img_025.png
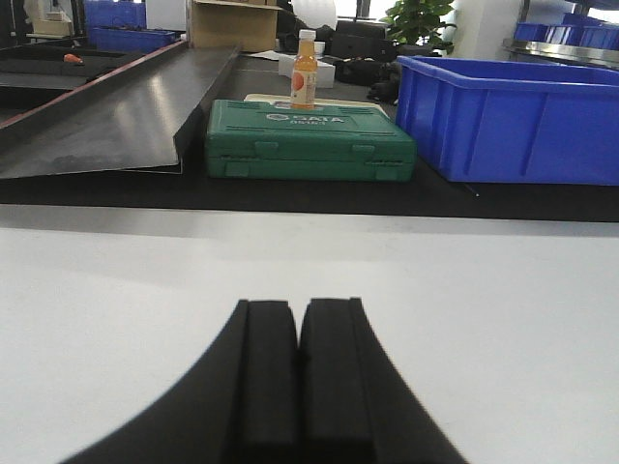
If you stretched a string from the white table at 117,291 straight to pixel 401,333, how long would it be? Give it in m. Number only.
0.303
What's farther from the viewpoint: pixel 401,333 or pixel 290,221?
pixel 290,221
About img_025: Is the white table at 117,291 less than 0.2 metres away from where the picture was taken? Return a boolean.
False
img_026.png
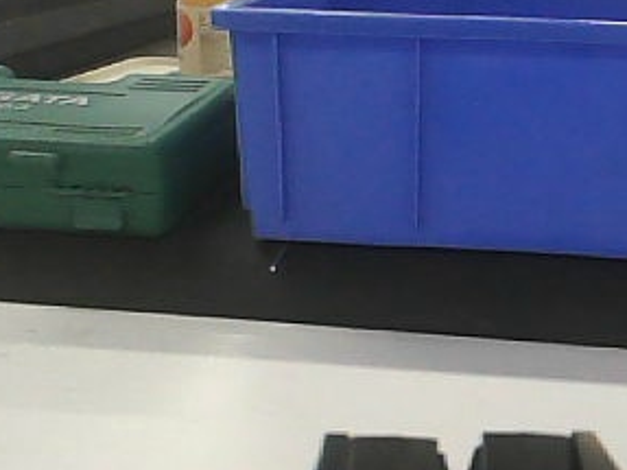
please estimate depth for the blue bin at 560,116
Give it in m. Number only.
0.730
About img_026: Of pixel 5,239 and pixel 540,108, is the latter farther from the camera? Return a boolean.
False
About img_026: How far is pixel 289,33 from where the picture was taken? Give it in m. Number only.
0.754
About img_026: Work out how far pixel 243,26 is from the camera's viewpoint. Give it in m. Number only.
0.754
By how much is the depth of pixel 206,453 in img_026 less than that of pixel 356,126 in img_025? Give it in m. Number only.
0.224
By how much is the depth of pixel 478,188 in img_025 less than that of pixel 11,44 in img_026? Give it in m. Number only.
0.513
